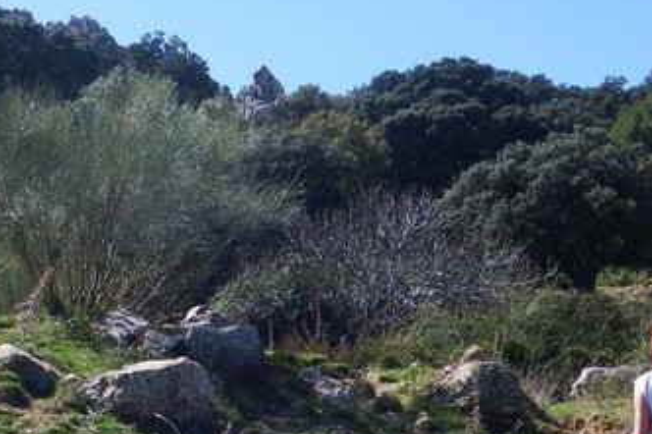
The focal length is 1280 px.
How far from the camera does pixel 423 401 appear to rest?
11835 millimetres

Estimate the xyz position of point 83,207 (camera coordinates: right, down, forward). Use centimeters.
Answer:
(-295, -12, 1531)

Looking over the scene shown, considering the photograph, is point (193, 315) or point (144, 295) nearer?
point (193, 315)

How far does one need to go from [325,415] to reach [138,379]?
6.78 feet

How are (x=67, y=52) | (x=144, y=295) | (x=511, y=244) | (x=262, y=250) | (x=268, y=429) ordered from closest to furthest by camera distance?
(x=268, y=429)
(x=144, y=295)
(x=262, y=250)
(x=511, y=244)
(x=67, y=52)

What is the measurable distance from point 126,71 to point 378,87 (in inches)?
996

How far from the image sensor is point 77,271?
50.3 ft

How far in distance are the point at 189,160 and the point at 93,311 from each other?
3.06 m

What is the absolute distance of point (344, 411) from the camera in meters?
11.4

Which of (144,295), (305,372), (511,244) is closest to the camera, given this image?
(305,372)

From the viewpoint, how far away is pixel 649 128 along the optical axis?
39123 millimetres

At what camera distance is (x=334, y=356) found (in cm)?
1562

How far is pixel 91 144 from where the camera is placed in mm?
15427

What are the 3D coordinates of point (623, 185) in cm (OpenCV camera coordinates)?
(663, -72, 2957)

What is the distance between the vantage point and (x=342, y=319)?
18457mm

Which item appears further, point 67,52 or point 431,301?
point 67,52

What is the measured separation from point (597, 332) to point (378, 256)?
150 inches

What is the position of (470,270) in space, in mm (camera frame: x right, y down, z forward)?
(2106, 778, 19223)

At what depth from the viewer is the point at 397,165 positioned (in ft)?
130

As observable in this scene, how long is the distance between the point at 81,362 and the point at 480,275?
9.28 metres

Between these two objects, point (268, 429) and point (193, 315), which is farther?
point (193, 315)

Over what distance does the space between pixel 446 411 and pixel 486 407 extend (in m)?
0.35

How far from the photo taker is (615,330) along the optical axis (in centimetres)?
1688
